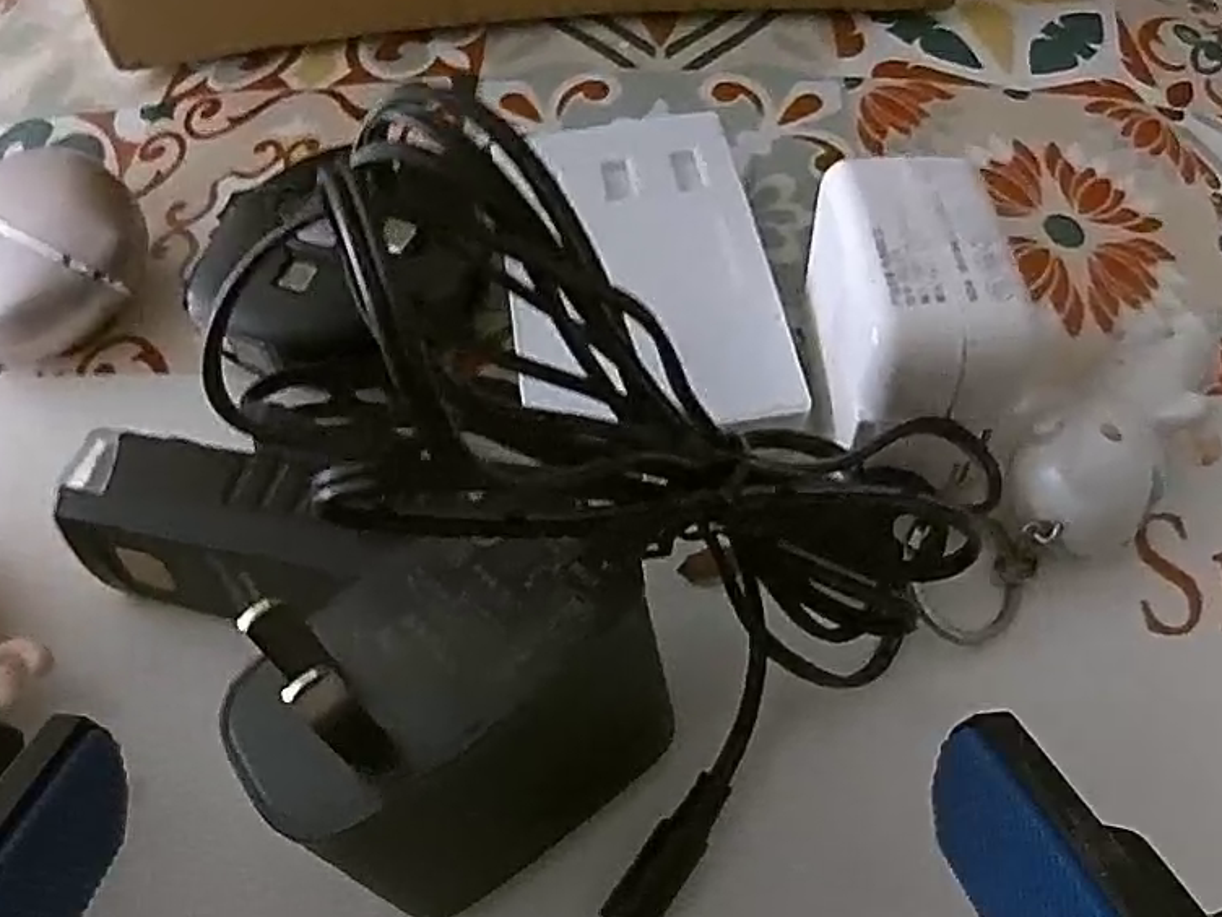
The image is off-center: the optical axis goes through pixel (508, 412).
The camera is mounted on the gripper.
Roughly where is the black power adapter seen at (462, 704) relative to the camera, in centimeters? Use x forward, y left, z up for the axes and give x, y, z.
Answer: (10.9, 0.7, -2.9)
